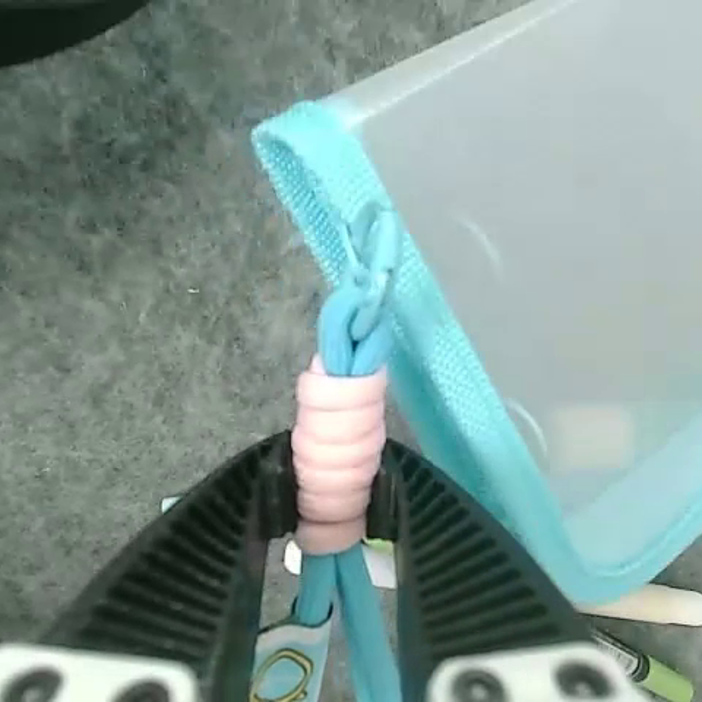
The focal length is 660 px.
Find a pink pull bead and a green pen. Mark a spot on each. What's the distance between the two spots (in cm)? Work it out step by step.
Pink pull bead: pixel (338, 438), depth ~ 12.3 cm
Green pen: pixel (653, 676), depth ~ 22.2 cm
Gap across the image ~ 13.7 cm
Depth gap = 22.2 - 12.3 = 9.9 cm
Distance = sqrt(gap across the image**2 + depth gap**2) = sqrt(13.7**2 + 9.9**2) = 16.9 cm
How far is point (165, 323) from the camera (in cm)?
19.3
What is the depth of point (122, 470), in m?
0.20
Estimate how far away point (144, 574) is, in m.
0.09
